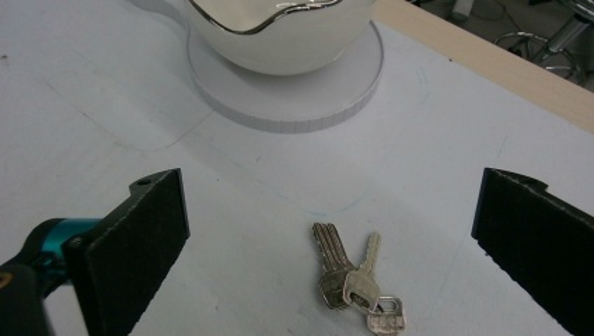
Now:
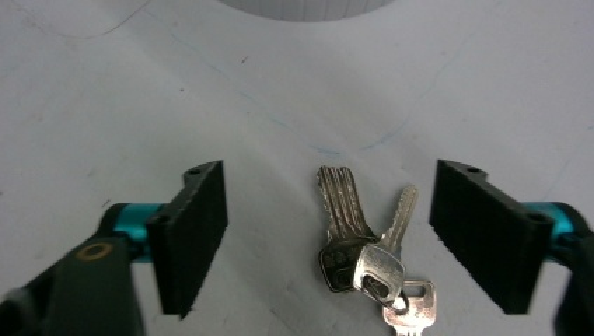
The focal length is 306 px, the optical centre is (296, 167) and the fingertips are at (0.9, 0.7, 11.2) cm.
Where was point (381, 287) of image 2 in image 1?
[364, 301]
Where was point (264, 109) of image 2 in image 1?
[272, 189]
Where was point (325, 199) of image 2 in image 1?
[319, 245]
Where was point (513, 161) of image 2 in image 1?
[441, 211]
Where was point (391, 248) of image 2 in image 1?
[367, 274]
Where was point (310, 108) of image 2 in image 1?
[303, 186]
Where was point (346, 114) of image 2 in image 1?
[327, 188]
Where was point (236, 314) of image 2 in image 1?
[262, 334]
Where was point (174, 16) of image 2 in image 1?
[211, 134]
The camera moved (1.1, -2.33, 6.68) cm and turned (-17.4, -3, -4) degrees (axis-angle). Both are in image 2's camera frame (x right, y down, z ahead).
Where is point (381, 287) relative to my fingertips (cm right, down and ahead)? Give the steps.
In image 1: (364, 301)
Lens distortion: small
Corrected for the turn = (364, 301) rotated by (17.4, 3, 4) degrees = (369, 206)
Disparity in y = 206 − 287 = -81 px
Pixels from centre = 206 − 167 = 39 px
Depth = (focal length × move down − pixels from centre × move ahead) ÷ disparity = (306 × (-2.33) − 39 × 6.68) ÷ (-81) = (-712.98 − 260.52) ÷ (-81) = -973.5 ÷ (-81) = 12.0 cm
Right of the camera = (x − centre x) × depth ÷ focal length = (381 − 296) × 12.0 ÷ 306 = 3.3 cm
Down from the camera = (y − centre y) × depth ÷ focal length = (287 − 167) × 12.0 ÷ 306 = 4.7 cm
From the fingertips = (right, down, depth) − fingertips = (3.3, 4.7, 12.0) − (0.9, 0.7, 11.2) = (2.4, 4.0, 0.8) cm
Would closing now pinch that exact spot? no
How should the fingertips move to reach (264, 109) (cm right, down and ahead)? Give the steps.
In image 1: (272, 189)
Lens distortion: small
Corrected for the turn = (272, 189) rotated by (17.4, 3, 4) degrees = (290, 94)
Disparity in x = 290 − 264 = 26 px
Pixels from centre = 290 − 296 = -6 px
Depth = (focal length × move right − pixels from centre × move ahead) ÷ disparity = (306 × 1.1 − (-6) × 6.68) ÷ 26 = (336.6 − (-40.08)) ÷ 26 = 376.68 ÷ 26 = 14.5 cm
Right of the camera = (x − centre x) × depth ÷ focal length = (264 − 296) × 14.5 ÷ 306 = -1.5 cm
Down from the camera = (y − centre y) × depth ÷ focal length = (109 − 167) × 14.5 ÷ 306 = -2.7 cm
From the fingertips = (right, down, depth) − fingertips = (-1.5, -2.7, 14.5) − (0.9, 0.7, 11.2) = (-2.4, -3.4, 3.3) cm
Would closing now pinch that exact spot? no
